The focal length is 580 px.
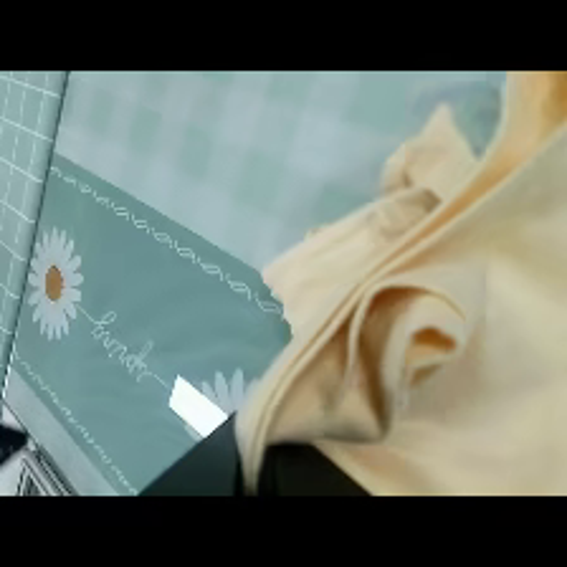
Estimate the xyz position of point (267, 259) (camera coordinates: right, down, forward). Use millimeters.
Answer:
(15, -41, 422)

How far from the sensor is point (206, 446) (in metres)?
0.159

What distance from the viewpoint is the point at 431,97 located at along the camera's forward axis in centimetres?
33.2

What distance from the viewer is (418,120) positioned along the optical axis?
335mm

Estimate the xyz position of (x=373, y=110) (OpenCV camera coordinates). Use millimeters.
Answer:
(78, -127, 358)

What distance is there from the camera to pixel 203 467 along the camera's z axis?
146 mm

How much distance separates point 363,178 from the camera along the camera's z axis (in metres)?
0.360

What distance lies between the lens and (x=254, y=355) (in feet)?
1.425

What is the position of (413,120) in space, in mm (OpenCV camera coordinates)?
(97, -113, 337)

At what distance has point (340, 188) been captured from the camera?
0.373 m

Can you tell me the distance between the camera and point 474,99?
313 mm

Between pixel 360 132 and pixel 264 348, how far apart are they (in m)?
0.163

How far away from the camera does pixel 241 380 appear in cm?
44.6

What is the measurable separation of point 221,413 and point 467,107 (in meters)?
0.281
